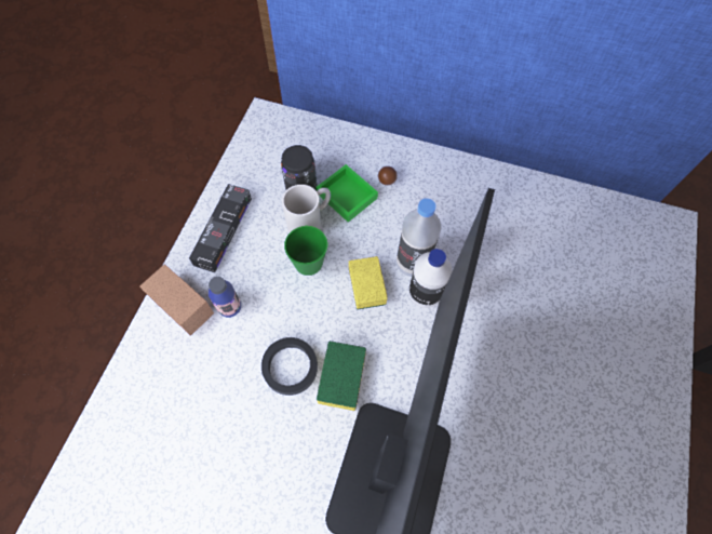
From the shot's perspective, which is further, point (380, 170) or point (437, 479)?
point (380, 170)

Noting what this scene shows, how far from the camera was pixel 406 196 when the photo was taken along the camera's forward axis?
3.743 ft

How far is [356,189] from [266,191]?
0.199m

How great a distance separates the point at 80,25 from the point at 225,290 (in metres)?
2.159

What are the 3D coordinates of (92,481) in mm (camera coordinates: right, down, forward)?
(-449, 365, 886)

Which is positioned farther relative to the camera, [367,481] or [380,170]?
[380,170]

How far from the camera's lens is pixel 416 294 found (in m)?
0.992

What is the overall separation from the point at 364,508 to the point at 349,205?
1.933 feet

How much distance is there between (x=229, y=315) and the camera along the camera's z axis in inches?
39.46

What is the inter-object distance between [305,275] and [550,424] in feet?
1.743

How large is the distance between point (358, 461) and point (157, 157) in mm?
1620

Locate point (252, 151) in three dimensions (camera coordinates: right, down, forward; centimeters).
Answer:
(-24.0, -26.6, 118.7)

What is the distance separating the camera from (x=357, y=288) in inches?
39.61

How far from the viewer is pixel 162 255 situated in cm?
188.2

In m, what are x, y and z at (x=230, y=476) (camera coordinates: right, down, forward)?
(-0.214, 0.357, 0.894)

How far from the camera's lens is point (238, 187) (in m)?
1.098

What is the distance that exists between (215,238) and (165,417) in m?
0.352

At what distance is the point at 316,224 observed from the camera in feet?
3.469

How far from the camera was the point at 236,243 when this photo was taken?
3.558 ft

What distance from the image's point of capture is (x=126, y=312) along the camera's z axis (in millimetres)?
1786
